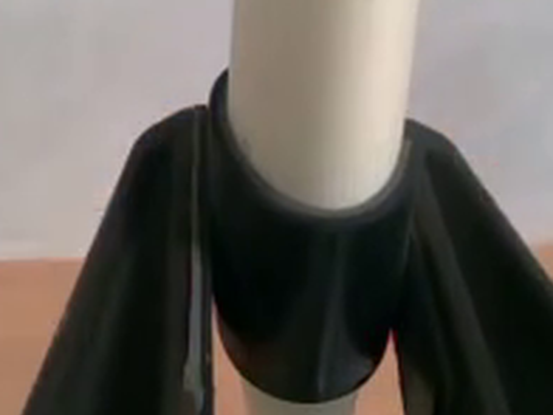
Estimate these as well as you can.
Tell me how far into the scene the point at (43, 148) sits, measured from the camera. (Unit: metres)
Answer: 0.742 m.
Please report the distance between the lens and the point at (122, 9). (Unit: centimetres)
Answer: 68.5 cm.
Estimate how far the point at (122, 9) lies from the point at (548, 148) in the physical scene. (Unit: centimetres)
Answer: 42.5 cm.
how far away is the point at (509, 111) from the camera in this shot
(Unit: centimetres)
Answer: 83.1 cm.
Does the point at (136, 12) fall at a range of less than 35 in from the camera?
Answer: Yes.
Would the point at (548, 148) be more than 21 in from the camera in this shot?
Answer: Yes.
